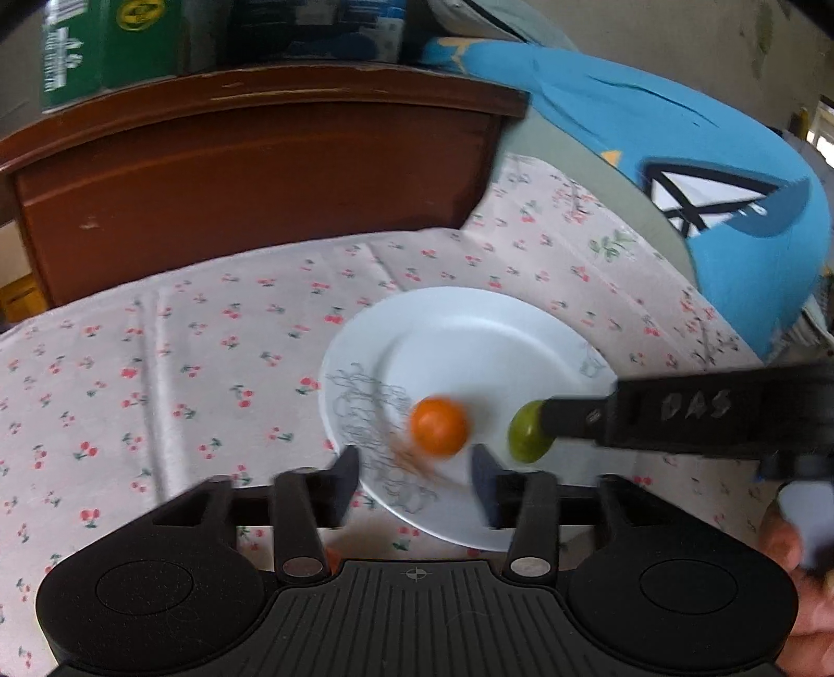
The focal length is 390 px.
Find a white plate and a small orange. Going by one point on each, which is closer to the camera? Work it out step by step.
White plate: pixel (490, 351), depth ≈ 27.5 cm
Small orange: pixel (438, 424), depth ≈ 20.0 cm
Depths: 20.0 < 27.5
Closer: small orange
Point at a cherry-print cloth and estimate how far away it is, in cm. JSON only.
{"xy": [146, 389], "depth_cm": 20.6}
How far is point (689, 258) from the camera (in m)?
0.226
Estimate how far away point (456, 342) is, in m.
0.276
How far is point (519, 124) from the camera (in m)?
0.337
